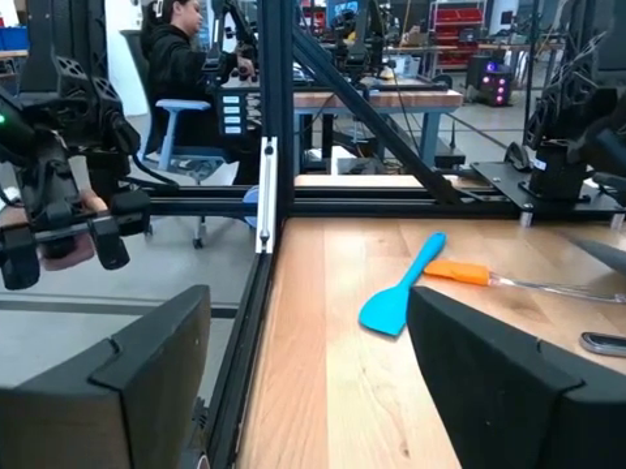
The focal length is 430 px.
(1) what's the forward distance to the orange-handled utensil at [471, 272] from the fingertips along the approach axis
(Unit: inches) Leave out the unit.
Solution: 10.9
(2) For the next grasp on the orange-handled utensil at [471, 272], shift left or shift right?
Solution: right
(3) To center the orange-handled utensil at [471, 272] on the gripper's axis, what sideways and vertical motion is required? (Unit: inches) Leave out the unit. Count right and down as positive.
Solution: 7.2, 5.0
